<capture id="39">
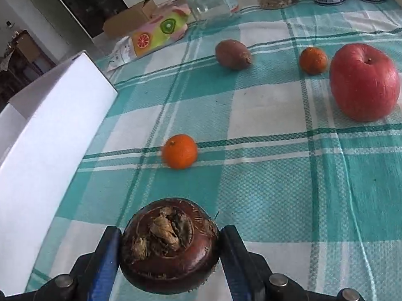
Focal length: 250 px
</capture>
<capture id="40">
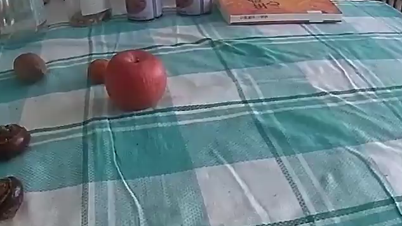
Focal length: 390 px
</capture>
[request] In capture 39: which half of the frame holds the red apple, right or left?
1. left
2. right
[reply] 2
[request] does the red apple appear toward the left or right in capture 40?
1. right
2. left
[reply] 2
